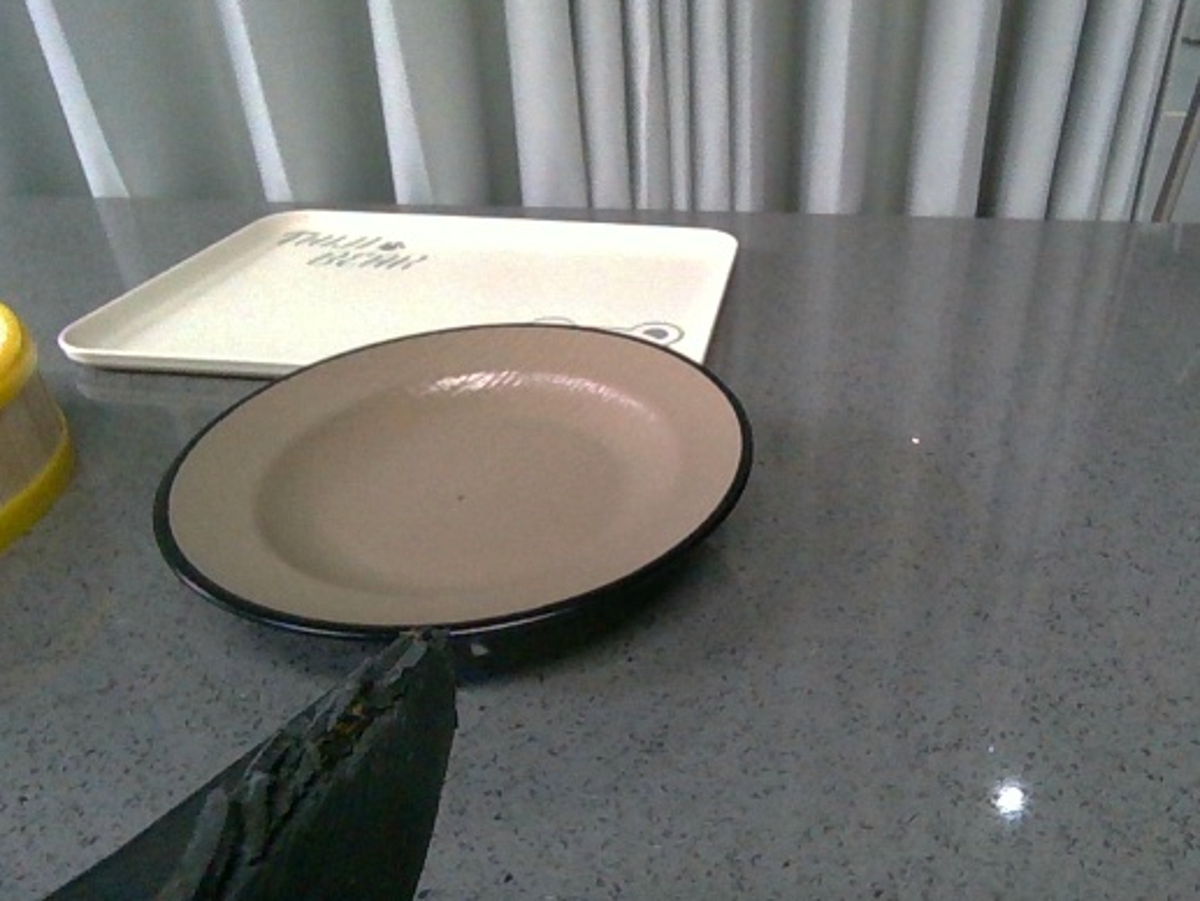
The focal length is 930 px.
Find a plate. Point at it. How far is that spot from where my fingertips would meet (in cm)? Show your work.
Where the fingertips would meet: at (809, 655), depth ≈ 10.0 cm
Plate: at (465, 481), depth ≈ 39.9 cm
Ahead = object depth - fingertip depth = 39.9 - 10.0 = 29.9 cm
Right of the fingertips ≈ -12.5 cm
Down from the fingertips ≈ -0.8 cm
Total distance = sqrt(ahead^2 + right^2 + down^2) = sqrt(29.9^2 + (-12.5)^2 + (-0.8)^2) = 32.4 cm
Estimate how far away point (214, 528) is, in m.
0.32
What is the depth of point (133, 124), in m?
0.79
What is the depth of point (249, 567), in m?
0.31
